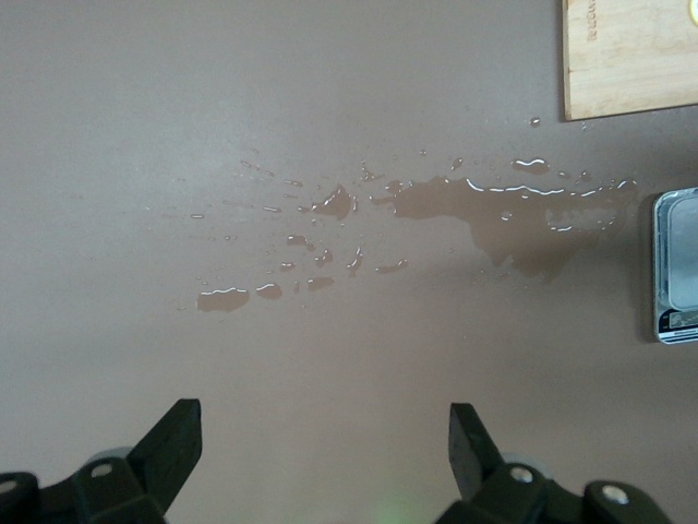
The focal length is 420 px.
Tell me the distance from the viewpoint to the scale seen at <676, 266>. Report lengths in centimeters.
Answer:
51.8 cm
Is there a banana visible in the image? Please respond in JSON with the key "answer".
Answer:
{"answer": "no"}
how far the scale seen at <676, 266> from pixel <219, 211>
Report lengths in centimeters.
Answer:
57.7 cm
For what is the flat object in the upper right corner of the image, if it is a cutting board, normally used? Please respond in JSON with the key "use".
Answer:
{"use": "providing a surface on which to cut food"}
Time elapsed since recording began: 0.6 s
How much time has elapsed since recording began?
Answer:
The time elapsed since recording began is 0.6 seconds.
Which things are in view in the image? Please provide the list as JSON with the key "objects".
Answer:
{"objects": ["spilled liquid", "wooden board", "clear plastic container-like object", "black gripper fingers", "grey surface"]}
